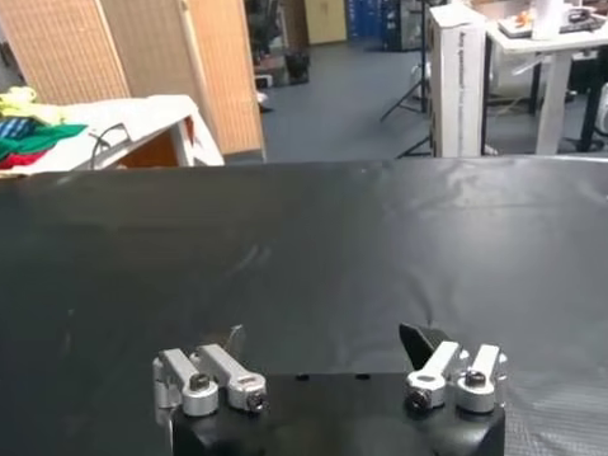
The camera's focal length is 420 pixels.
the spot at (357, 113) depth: 357.2 cm
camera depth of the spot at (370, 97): 393.3 cm
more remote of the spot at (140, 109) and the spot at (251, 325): the spot at (140, 109)
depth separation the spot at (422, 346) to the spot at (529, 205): 25.0 cm
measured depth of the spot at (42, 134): 94.6 cm
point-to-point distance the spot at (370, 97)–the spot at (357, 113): 47.1 cm
